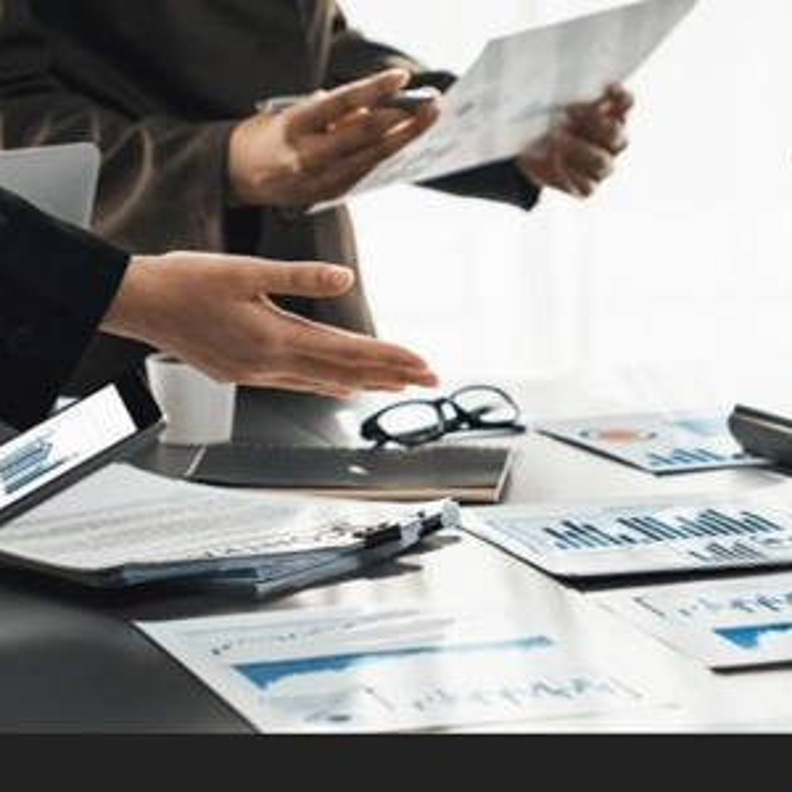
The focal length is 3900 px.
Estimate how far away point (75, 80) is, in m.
3.009
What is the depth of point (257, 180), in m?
2.879
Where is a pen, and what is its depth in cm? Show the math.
Location: (386, 101)
Opposite edges: (260, 104), (442, 96)
Size in pixels = √((442 − 260)² + (104 − 96)²) = 182 px
Actual size ≈ 13.1 cm
Depth = focal length × actual size / size in pixels = 3900 × 13.1 / 182 = 280.7 cm
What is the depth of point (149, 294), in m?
2.153
